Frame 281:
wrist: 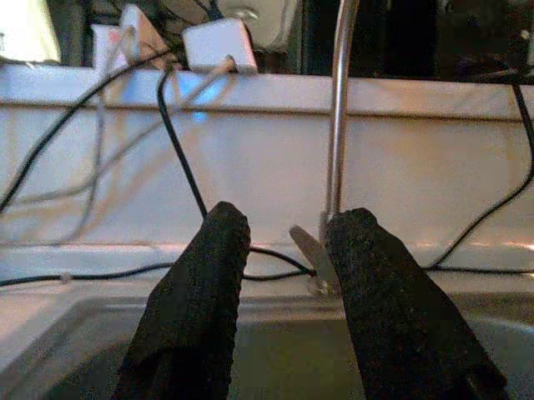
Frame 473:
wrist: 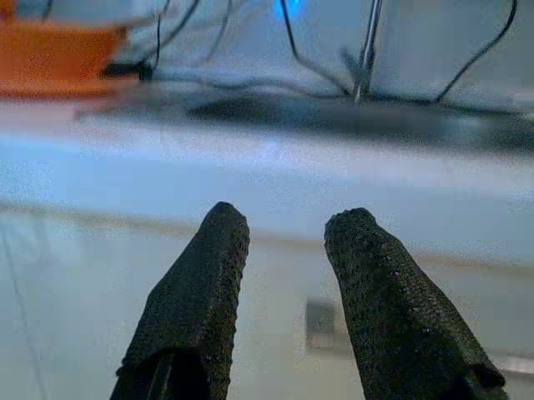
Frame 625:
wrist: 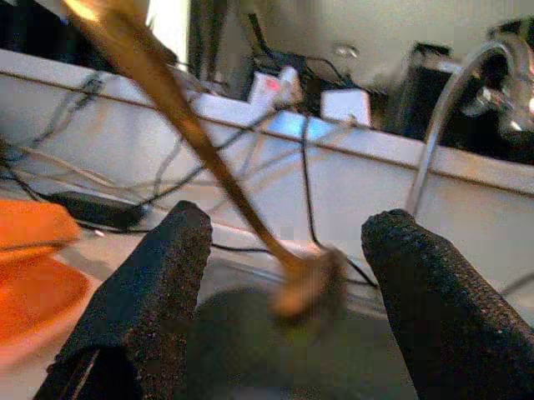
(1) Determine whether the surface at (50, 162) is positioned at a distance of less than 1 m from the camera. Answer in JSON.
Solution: {"answer": true}
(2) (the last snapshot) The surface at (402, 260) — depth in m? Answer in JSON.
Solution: {"answer_m": 0.08}
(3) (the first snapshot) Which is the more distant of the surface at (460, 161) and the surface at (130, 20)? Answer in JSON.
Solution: {"answer": "surface at (460, 161)"}
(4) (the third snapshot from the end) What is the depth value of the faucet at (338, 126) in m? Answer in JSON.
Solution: {"answer_m": 0.34}
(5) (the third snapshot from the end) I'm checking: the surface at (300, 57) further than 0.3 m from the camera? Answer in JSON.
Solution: {"answer": true}
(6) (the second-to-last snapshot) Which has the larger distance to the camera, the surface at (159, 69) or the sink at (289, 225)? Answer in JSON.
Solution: {"answer": "surface at (159, 69)"}
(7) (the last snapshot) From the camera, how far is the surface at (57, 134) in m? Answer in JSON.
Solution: {"answer_m": 0.58}
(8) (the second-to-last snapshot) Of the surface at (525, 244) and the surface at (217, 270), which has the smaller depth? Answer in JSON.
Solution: {"answer": "surface at (217, 270)"}
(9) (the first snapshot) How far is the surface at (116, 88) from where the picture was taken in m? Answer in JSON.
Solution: {"answer_m": 0.35}
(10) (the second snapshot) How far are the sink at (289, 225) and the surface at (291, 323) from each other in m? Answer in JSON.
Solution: {"answer_m": 0.07}
